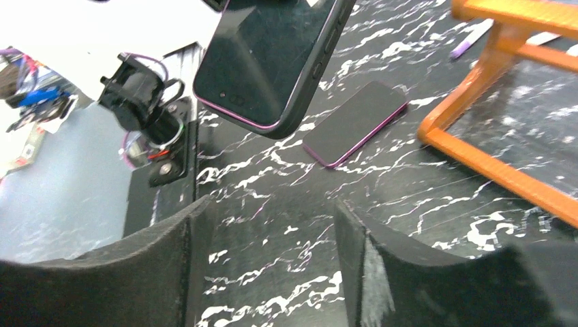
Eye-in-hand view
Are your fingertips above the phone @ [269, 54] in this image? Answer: no
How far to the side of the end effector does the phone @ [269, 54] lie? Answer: 1 mm left
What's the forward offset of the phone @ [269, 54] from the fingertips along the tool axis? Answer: 49 mm
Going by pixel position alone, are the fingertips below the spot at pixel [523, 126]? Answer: yes
